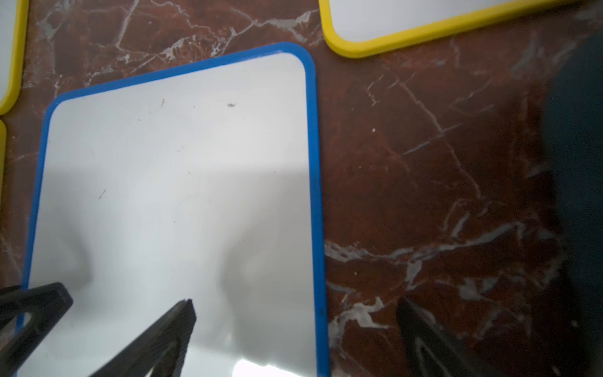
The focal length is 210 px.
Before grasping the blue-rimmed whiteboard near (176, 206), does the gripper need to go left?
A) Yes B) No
A
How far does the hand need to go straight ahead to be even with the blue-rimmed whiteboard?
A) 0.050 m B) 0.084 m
A
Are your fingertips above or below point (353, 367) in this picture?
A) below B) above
B
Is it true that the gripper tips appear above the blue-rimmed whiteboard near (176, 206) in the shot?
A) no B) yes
A
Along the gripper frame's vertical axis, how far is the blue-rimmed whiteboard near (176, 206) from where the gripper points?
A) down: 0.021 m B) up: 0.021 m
B
